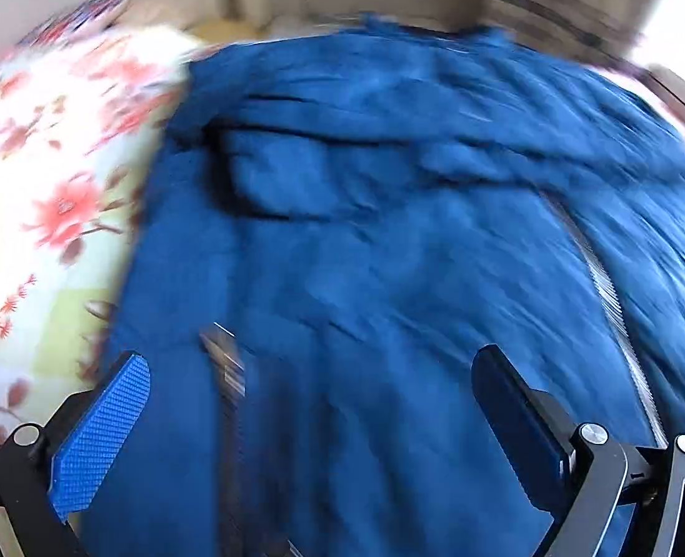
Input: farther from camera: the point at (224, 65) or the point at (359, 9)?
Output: The point at (359, 9)
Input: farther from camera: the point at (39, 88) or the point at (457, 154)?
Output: The point at (39, 88)
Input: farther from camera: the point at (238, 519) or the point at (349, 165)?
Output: The point at (349, 165)
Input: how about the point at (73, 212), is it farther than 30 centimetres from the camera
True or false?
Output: False
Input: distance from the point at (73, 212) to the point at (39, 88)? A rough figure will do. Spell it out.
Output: Nineteen centimetres
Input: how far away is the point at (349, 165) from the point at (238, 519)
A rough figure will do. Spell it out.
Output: Eighteen centimetres
